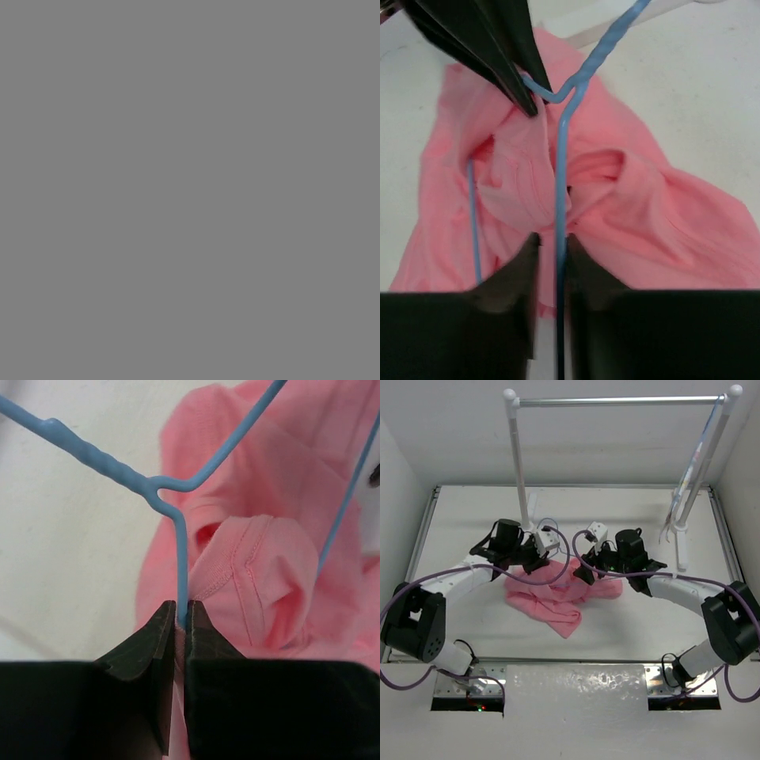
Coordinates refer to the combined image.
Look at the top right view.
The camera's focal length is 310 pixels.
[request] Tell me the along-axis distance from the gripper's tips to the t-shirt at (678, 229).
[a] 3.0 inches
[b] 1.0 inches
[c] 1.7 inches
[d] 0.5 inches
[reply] [c] 1.7 inches
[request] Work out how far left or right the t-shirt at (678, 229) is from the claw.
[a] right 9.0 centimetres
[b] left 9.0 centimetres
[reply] [a] right 9.0 centimetres
